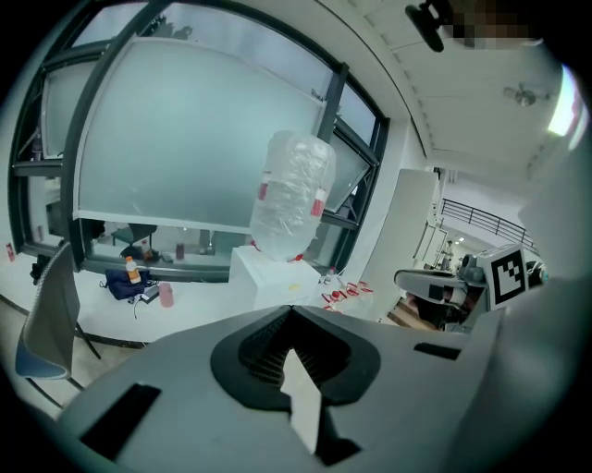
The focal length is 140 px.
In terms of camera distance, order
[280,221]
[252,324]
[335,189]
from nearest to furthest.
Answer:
[252,324], [280,221], [335,189]

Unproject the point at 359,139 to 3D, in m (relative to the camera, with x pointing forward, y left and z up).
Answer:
(1.139, -0.627, 0.953)

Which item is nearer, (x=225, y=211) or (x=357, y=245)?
(x=225, y=211)

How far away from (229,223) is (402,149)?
6.395 feet

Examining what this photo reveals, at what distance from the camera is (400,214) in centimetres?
123.5

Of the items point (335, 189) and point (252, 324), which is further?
point (335, 189)

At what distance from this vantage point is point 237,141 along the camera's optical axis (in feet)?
2.466

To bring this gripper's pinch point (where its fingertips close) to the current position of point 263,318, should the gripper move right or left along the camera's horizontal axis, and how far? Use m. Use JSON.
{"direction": "left", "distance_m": 0.029}

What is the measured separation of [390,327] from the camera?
62mm

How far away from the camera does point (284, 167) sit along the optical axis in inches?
15.56

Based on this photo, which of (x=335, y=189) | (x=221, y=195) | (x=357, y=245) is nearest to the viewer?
(x=221, y=195)

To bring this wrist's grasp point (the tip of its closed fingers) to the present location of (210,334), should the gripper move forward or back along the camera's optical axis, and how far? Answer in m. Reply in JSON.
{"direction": "back", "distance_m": 0.050}

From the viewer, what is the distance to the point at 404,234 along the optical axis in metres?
1.193

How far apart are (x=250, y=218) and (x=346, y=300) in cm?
99.9

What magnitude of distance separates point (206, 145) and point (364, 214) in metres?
1.664

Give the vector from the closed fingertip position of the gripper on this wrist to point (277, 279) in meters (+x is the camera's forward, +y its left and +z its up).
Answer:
(0.314, 0.062, -0.080)

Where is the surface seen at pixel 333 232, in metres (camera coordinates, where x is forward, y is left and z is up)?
(1.718, -0.479, 0.058)

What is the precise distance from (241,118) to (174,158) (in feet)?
1.580

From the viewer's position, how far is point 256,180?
0.916 meters

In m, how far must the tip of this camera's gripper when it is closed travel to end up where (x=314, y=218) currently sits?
0.376

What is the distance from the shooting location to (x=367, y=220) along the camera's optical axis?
154.4cm

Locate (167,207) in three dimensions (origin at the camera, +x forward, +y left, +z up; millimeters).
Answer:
(672, 779, 181)

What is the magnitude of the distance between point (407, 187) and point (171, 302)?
7.052 ft

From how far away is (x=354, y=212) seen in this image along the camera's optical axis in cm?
163.4

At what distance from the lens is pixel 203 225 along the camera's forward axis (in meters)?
0.827

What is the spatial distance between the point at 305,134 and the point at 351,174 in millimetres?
1249

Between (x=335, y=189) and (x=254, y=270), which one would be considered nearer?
(x=254, y=270)
